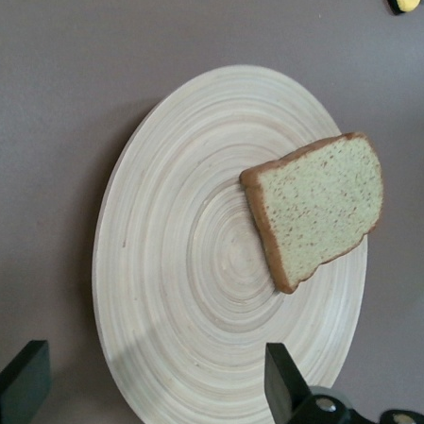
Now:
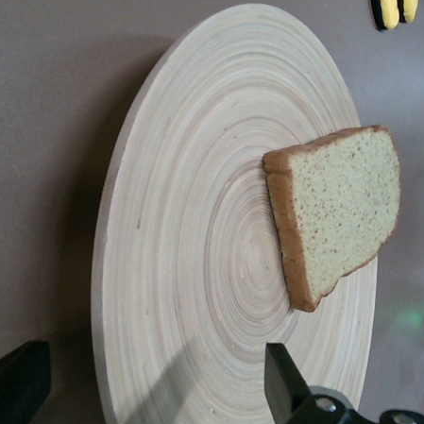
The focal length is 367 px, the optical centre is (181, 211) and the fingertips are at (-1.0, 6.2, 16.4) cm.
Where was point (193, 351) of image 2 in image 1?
[178, 323]
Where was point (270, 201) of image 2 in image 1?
[250, 208]
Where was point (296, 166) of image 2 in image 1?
[265, 181]
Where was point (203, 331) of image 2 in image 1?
[187, 310]
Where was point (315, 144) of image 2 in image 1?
[285, 160]
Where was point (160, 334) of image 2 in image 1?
[147, 312]
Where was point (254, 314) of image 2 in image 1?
[237, 296]
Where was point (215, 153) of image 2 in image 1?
[191, 181]
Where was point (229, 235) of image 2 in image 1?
[210, 239]
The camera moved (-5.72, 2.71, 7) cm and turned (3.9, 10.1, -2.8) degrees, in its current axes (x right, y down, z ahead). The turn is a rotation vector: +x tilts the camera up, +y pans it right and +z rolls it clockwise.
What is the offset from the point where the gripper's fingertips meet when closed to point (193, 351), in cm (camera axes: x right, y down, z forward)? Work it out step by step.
Match in image 1: (178, 323)
Lens distortion: small
With the camera's turn undone = (178, 323) rotated by (-3.9, -10.1, 2.8) degrees = (105, 351)
Shift in x = 105 - 193 = -88 px
Pixels from centre = 105 - 181 = -76 px
Depth = (focal length × move right - pixels from centre × move ahead) / shift = (367 × (-5.72) - (-76) × 7) / (-88) = (-2099.24 - (-532)) / (-88) = -1567.24 / (-88) = 17.8 cm
Right of the camera = (x - centre x) × depth / focal length = (193 - 181) × 17.8 / 367 = 0.6 cm
Down from the camera = (y - centre y) × depth / focal length = (351 - 211) × 17.8 / 367 = 6.8 cm
Offset = (right, down, depth) - fingertips = (0.6, 6.8, 17.8) - (-1.0, 6.2, 16.4) = (1.6, 0.6, 1.4) cm
Is that point where the fingertips would close? maybe
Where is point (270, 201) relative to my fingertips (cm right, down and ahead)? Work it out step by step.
Match in image 1: (250, 208)
Lens distortion: small
With the camera's turn undone = (250, 208) rotated by (-3.9, -10.1, 2.8) degrees = (184, 235)
Shift in x = 184 - 270 = -86 px
Pixels from centre = 184 - 181 = 3 px
Depth = (focal length × move right - pixels from centre × move ahead) / shift = (367 × (-5.72) - 3 × 7) / (-86) = (-2099.24 - 21) / (-86) = -2120.24 / (-86) = 24.7 cm
Right of the camera = (x - centre x) × depth / focal length = (270 - 181) × 24.7 / 367 = 6.0 cm
Down from the camera = (y - centre y) × depth / focal length = (201 - 211) × 24.7 / 367 = -0.7 cm
Offset = (right, down, depth) - fingertips = (6.0, -0.7, 24.7) - (-1.0, 6.2, 16.4) = (7.0, -6.9, 8.3) cm
Is that point where the fingertips would close? no
